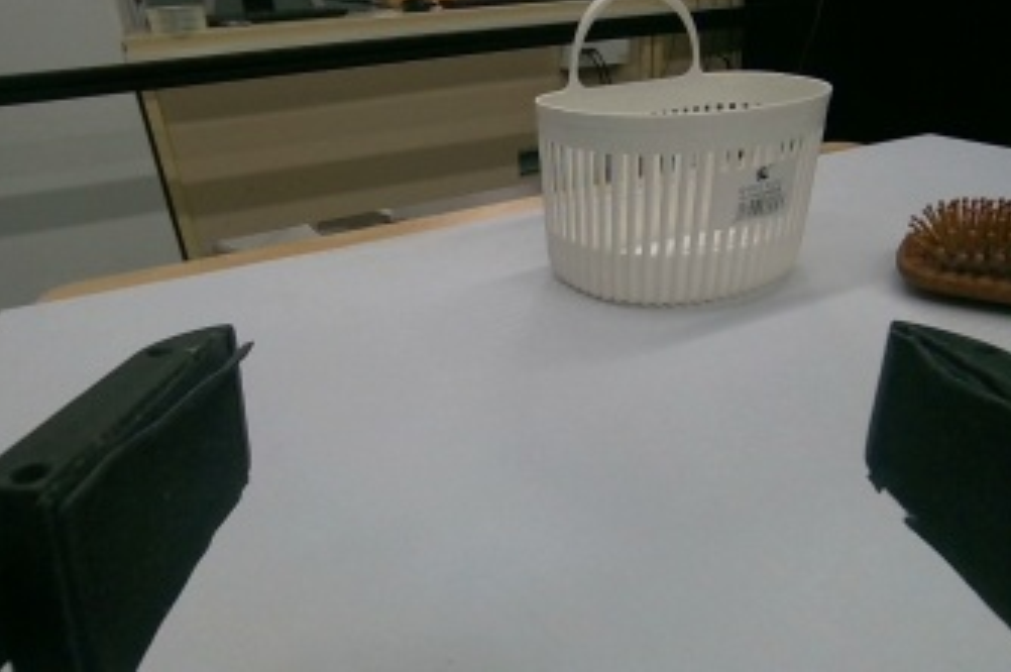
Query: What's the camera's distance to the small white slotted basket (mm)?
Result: 304 millimeters
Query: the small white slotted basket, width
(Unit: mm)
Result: 143 millimeters
